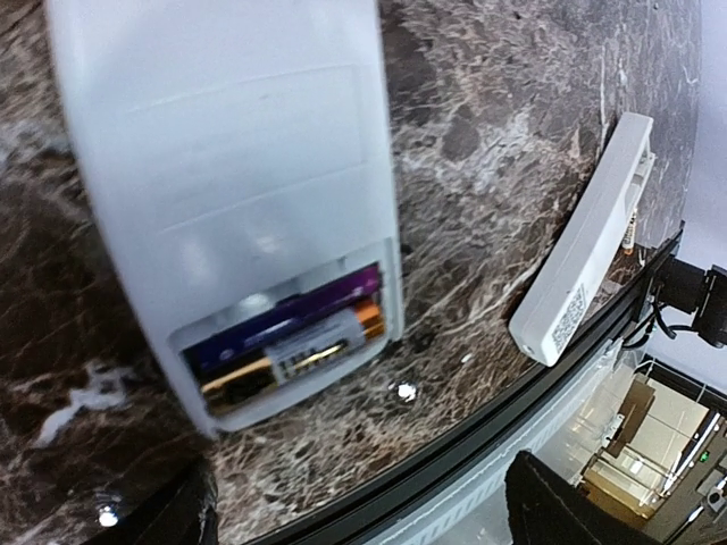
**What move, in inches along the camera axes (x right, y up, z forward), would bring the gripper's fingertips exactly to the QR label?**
3.8, 1.4, 2.6

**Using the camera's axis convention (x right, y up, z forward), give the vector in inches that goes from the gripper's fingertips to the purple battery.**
-0.5, 1.8, -0.7

